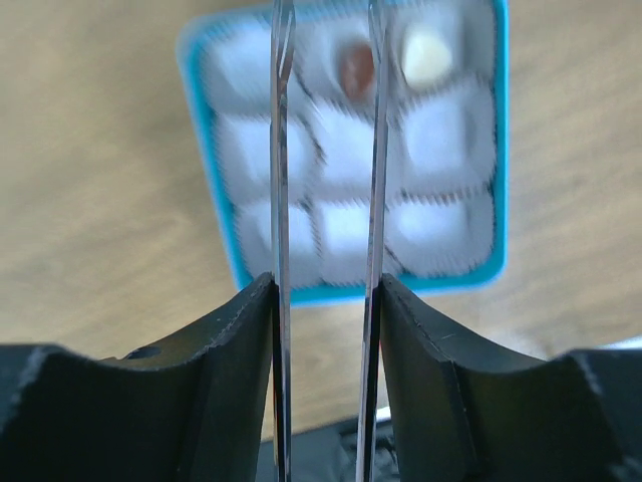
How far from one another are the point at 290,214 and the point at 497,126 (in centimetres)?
14.9

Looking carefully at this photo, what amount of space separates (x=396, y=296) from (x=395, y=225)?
18.3cm

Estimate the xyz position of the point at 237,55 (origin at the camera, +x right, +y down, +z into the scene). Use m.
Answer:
(-0.058, -0.123, 0.254)

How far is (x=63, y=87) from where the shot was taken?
29.5cm

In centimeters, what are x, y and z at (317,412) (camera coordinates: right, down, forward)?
(-0.8, 16.6, 38.7)

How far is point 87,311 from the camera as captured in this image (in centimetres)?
36.5

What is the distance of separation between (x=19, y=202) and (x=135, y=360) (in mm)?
357

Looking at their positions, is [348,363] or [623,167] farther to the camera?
[348,363]

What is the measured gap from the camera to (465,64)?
241 mm

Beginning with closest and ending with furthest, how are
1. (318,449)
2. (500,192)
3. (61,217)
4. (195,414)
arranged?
(195,414) → (500,192) → (61,217) → (318,449)

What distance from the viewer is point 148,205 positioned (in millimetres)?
323

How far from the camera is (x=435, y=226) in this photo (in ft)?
0.953

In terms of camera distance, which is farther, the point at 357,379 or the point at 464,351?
the point at 357,379

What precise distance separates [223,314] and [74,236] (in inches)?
12.40

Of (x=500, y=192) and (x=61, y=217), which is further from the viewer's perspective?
(x=61, y=217)

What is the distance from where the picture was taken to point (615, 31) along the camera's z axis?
0.840 feet

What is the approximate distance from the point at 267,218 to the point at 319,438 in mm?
240

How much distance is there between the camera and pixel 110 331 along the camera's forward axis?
0.371 meters

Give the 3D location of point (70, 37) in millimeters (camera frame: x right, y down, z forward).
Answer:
(-185, -150, 282)

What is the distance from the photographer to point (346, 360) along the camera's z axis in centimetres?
36.3

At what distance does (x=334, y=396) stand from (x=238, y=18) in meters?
0.323

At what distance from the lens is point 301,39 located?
24.7 centimetres

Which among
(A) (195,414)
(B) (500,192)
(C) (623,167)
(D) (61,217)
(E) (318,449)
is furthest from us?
(E) (318,449)
